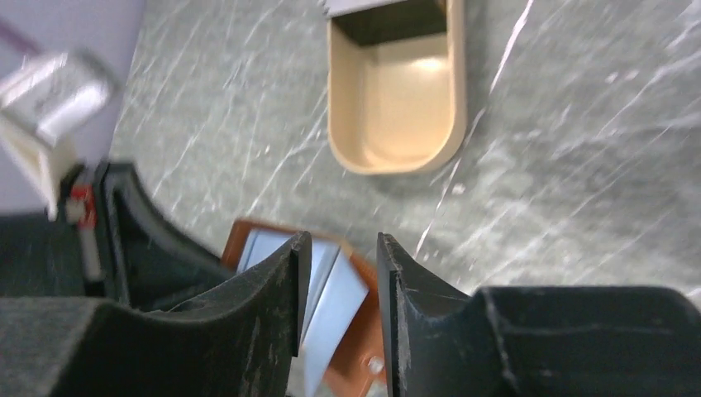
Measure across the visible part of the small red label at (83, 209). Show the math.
Physical span ≈ 2.1 cm
Edges: (80, 185), (86, 228)
Span in the image = √((86 − 80)² + (228 − 185)²) = 43 px
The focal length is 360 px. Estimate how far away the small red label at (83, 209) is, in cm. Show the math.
Distance from the camera = focal length × physical span ÷ span in the image = 360 × 2.1 ÷ 43 = 17.6 cm
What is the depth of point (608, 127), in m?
0.231
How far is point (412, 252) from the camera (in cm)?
29.6
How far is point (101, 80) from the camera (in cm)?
16.0
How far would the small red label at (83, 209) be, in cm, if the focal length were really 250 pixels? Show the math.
Distance from the camera = focal length × physical span ÷ span in the image = 250 × 2.1 ÷ 43 = 12.2 cm
